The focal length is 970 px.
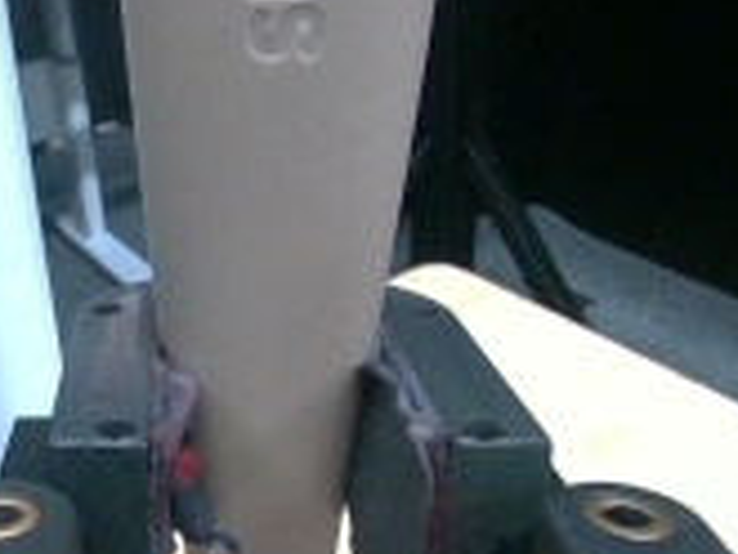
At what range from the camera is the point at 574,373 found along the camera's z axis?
1.924ft

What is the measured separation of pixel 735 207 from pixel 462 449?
5.213ft

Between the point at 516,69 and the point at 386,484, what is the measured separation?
5.677 ft

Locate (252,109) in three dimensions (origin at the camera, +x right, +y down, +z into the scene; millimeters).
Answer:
(-9, -13, 74)

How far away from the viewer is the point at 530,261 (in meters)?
1.59

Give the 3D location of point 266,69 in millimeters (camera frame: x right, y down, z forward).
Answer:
(-8, -15, 72)

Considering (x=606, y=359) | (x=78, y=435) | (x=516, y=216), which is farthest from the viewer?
(x=516, y=216)

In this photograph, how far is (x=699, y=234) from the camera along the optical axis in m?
1.64

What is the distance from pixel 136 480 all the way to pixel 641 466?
47.8cm

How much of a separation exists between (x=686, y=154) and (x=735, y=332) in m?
0.33

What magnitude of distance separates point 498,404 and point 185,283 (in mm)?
28

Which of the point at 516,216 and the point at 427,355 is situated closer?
the point at 427,355

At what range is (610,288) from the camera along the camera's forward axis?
185.3cm

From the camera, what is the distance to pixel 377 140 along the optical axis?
0.08 meters

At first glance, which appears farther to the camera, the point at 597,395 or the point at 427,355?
the point at 597,395

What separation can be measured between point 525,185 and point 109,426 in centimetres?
180.2

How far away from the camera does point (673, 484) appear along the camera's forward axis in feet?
1.68

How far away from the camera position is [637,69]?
1603 millimetres

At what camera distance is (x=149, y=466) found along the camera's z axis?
7.4cm

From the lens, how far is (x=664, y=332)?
5.691 ft

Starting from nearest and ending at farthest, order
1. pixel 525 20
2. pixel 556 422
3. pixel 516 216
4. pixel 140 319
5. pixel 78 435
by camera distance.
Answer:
1. pixel 78 435
2. pixel 140 319
3. pixel 556 422
4. pixel 516 216
5. pixel 525 20

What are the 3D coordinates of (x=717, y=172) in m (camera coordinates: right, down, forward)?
(0.497, -0.151, 1.573)
